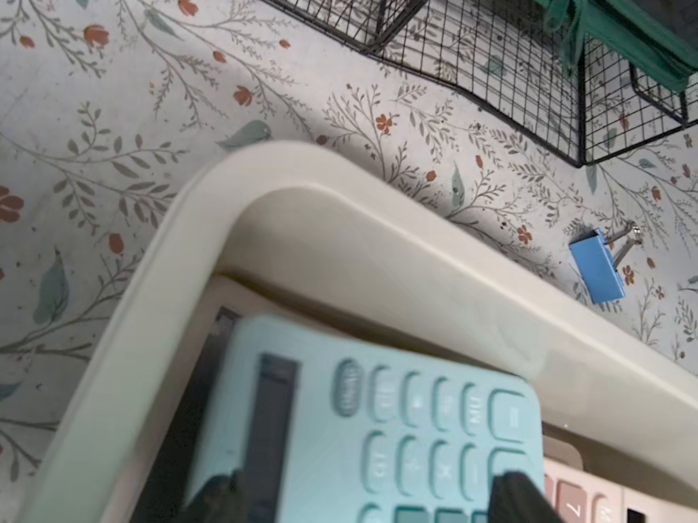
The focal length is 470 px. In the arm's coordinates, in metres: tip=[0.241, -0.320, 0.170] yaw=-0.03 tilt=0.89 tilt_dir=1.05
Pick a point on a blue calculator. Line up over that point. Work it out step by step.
Blue calculator: at (368, 438)
Going straight down, the gripper lands at: (284, 466)
Gap right in the picture ~ 0.026 m
Gap up in the picture ~ 0.006 m
Picture right, in the arm's axes = (cos(yaw), sin(yaw)) = (cos(-0.03), sin(-0.03)) = (1.000, -0.030)
Picture up, in the arm's axes = (-sin(yaw), cos(yaw)) = (0.030, 1.000)
Move = gap right * picture right + gap up * picture up = 0.026 * (1.000, -0.030) + 0.006 * (0.030, 1.000) = (0.026, 0.005) m
Target = tip + move = (0.241, -0.320) + (0.026, 0.005) = (0.267, -0.315) m
Length of the move = sqrt(0.026**2 + 0.005**2) = 0.026 m
Lined up before the move (within 0.02 m)? 0.026 >= 0.02, so no
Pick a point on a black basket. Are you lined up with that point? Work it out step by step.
Black basket: at (448, 20)
Going straight down, the gripper lands at: (284, 466)
Gap right in the picture ~ 0.164 m
Gap up in the picture ~ 0.273 m
Picture right, in the arm's axes = (cos(yaw), sin(yaw)) = (cos(-0.03), sin(-0.03)) = (1.000, -0.030)
Picture up, in the arm's axes = (-sin(yaw), cos(yaw)) = (0.030, 1.000)
Move = gap right * picture right + gap up * picture up = 0.164 * (1.000, -0.030) + 0.273 * (0.030, 1.000) = (0.172, 0.268) m
Target = tip + move = (0.241, -0.320) + (0.172, 0.268) = (0.413, -0.052) m
Length of the move = sqrt(0.172**2 + 0.268**2) = 0.318 m
Lined up (within 0.02 m)? 0.318 >= 0.02, so no
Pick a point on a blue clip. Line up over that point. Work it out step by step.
Blue clip: at (597, 266)
Going straight down, the gripper lands at: (284, 466)
Gap right in the picture ~ 0.296 m
Gap up in the picture ~ 0.102 m
Picture right, in the arm's axes = (cos(yaw), sin(yaw)) = (cos(-0.03), sin(-0.03)) = (1.000, -0.030)
Picture up, in the arm's axes = (-sin(yaw), cos(yaw)) = (0.030, 1.000)
Move = gap right * picture right + gap up * picture up = 0.296 * (1.000, -0.030) + 0.102 * (0.030, 1.000) = (0.299, 0.093) m
Target = tip + move = (0.241, -0.320) + (0.299, 0.093) = (0.540, -0.227) m
Length of the move = sqrt(0.299**2 + 0.093**2) = 0.313 m
Lined up before the move (within 0.02 m)? 0.313 >= 0.02, so no
